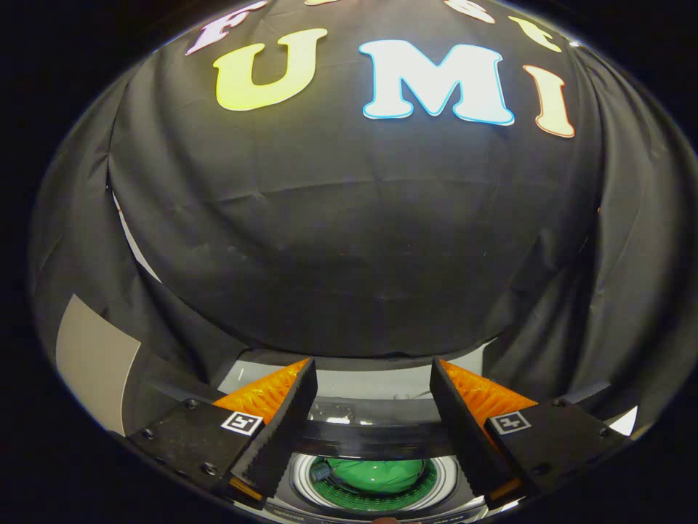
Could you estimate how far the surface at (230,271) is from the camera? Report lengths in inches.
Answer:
30.5 in
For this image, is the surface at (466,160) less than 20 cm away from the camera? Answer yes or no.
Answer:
No
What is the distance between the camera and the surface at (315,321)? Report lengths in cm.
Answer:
88.5 cm
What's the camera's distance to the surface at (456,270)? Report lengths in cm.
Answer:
69.5 cm
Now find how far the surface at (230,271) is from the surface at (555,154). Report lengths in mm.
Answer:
1135 mm
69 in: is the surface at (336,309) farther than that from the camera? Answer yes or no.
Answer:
No
